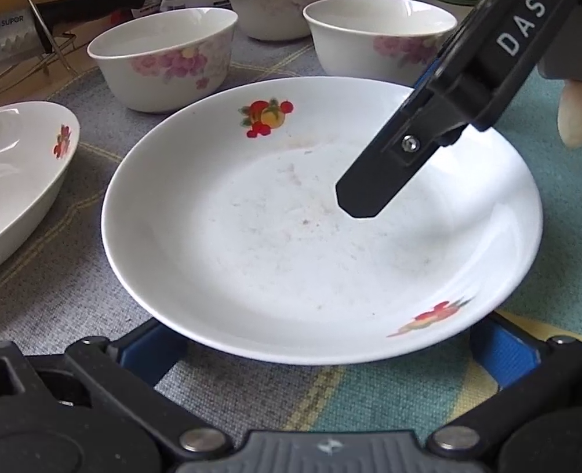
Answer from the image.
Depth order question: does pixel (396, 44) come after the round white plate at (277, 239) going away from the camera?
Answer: Yes.
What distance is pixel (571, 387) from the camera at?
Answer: I'd estimate 0.074 m.
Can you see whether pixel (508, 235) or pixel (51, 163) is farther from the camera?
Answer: Looks like pixel (51, 163).
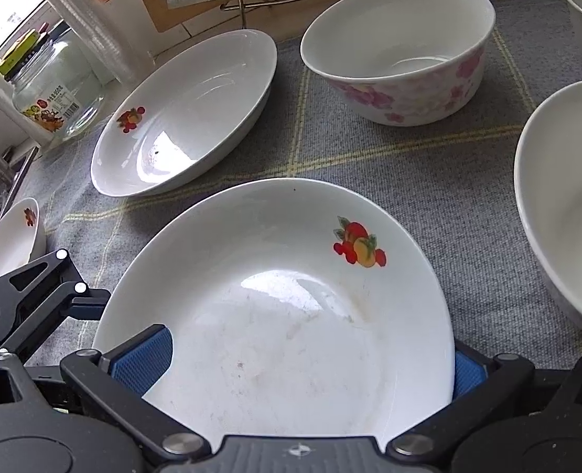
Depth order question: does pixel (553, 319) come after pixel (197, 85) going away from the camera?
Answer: No.
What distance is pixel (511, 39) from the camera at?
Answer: I'd estimate 0.209 m.
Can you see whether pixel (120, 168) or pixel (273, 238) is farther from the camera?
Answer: Looks like pixel (120, 168).
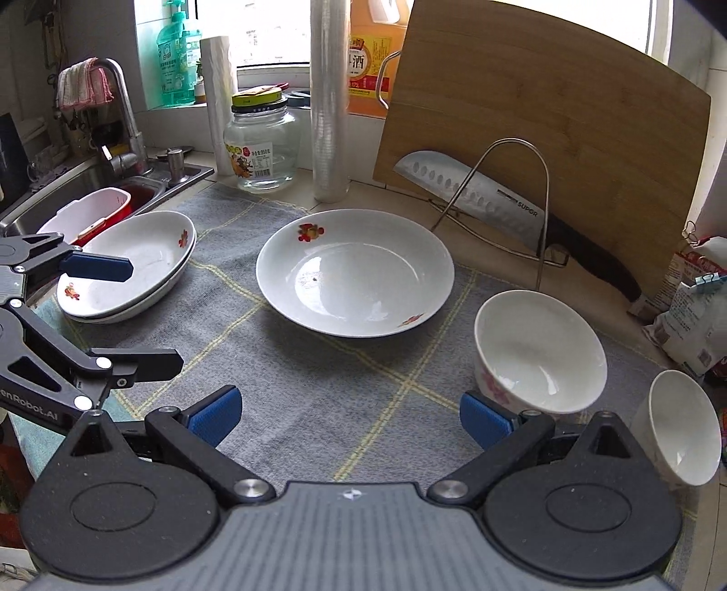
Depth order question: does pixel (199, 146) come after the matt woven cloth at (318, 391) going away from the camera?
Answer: Yes.
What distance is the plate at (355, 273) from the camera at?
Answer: I'd estimate 0.325 m.
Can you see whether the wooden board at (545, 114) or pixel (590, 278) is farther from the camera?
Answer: Looks like pixel (590, 278).
